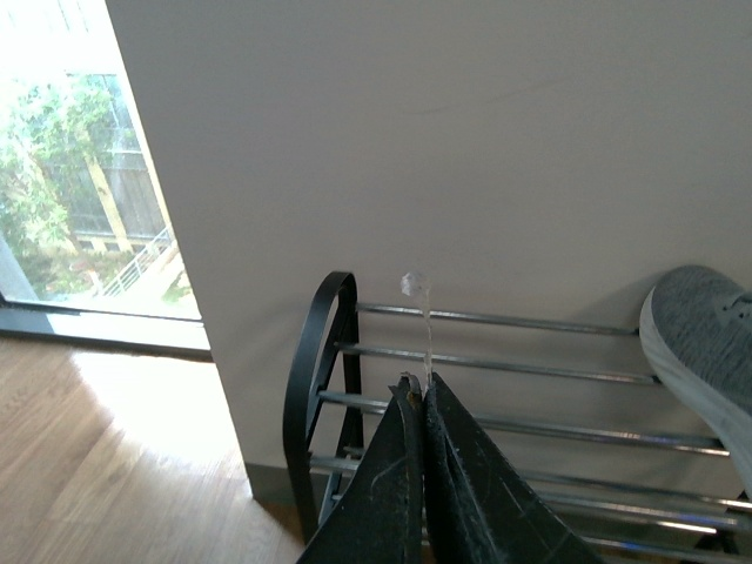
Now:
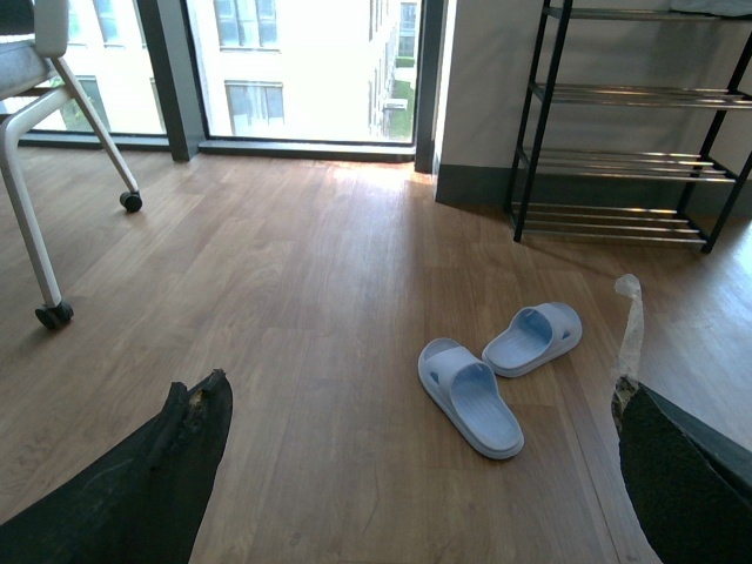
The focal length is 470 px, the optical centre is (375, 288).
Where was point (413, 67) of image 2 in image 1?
hidden
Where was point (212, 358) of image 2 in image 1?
hidden
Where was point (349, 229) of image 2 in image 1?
hidden
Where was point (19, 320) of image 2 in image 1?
out of view
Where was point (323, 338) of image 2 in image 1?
hidden
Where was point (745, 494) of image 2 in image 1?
on the gripper
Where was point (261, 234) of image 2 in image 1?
hidden
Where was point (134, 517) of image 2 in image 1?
on the gripper
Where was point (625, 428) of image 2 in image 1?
on the gripper
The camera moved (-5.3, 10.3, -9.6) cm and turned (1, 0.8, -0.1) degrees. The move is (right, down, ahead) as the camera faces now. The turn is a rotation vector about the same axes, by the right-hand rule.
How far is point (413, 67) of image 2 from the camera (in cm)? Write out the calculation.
In image 1: hidden, so can't triangulate
Depth ≈ 169.6 cm
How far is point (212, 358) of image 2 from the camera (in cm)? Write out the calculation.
In image 1: hidden, so can't triangulate
Depth ≈ 83.2 cm
